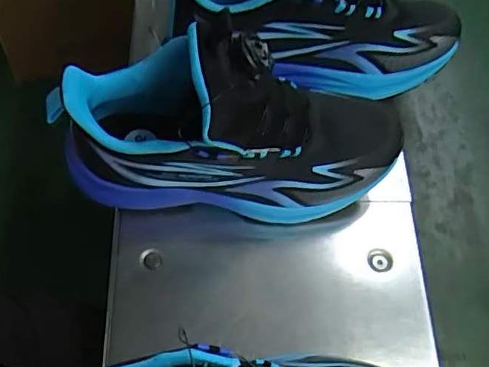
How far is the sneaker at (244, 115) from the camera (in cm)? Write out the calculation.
Edge pixels: (46, 104), (402, 138)
Real size across the view ≈ 25.4 cm
Size in pixels = √((402 - 46)² + (138 - 104)²) = 358 px
Focal length ≈ 540 px
Depth = focal length × real size / size in pixels = 540 × 25.4 / 358 = 38.3 cm
